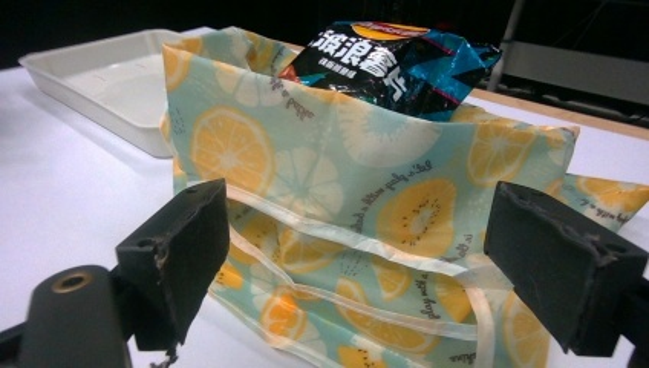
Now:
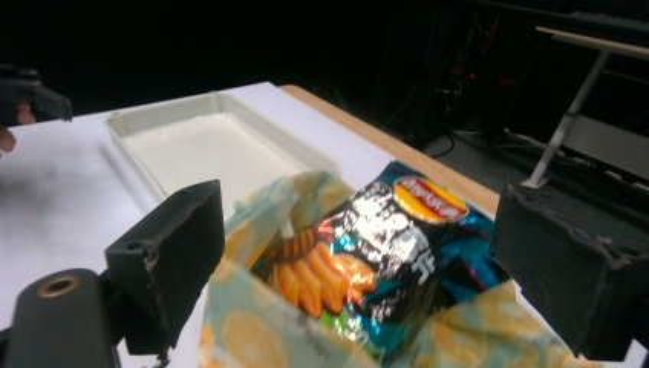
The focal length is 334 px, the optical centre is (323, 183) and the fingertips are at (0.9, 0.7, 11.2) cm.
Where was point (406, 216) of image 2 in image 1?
[369, 41]
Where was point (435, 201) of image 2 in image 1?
[395, 30]
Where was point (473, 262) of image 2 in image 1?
[442, 83]
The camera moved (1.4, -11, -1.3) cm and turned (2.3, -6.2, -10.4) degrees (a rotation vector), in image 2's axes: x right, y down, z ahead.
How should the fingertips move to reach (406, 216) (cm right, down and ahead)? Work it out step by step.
Match in image 1: (369, 41)
Lens distortion: small
With the camera's turn undone = (369, 41) rotated by (-2.3, 6.2, 10.4) degrees = (429, 67)
Parallax in y = 67 − 216 = -149 px
Pixels from centre = 67 − 183 = -116 px
Depth = (focal length × move down − pixels from centre × move ahead) / parallax = (334 × (-11) − (-116) × (-1.3)) / (-149) = (-3674 − 150.8) / (-149) = -3824.8 / (-149) = 25.7 cm
Right of the camera = (x − centre x) × depth / focal length = (406 − 323) × 25.7 / 334 = 6.4 cm
Down from the camera = (y − centre y) × depth / focal length = (216 − 183) × 25.7 / 334 = 2.5 cm
Offset = (right, down, depth) − fingertips = (6.4, 2.5, 25.7) − (0.9, 0.7, 11.2) = (5.5, 1.8, 14.5) cm
Between the fingers? no
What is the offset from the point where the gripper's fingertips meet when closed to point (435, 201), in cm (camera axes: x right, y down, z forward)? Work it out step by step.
Match in image 1: (395, 30)
Lens distortion: small
With the camera's turn undone = (395, 30) rotated by (-2.3, 6.2, 10.4) degrees = (458, 60)
Parallax in y = 60 − 201 = -141 px
Pixels from centre = 60 − 183 = -123 px
Depth = (focal length × move down − pixels from centre × move ahead) / parallax = (334 × (-11) − (-123) × (-1.3)) / (-141) = (-3674 − 159.9) / (-141) = -3833.9 / (-141) = 27.2 cm
Right of the camera = (x − centre x) × depth / focal length = (435 − 323) × 27.2 / 334 = 9.1 cm
Down from the camera = (y − centre y) × depth / focal length = (201 − 183) × 27.2 / 334 = 1.5 cm
Offset = (right, down, depth) − fingertips = (9.1, 1.5, 27.2) − (0.9, 0.7, 11.2) = (8.2, 0.8, 16.0) cm
Between the fingers? no
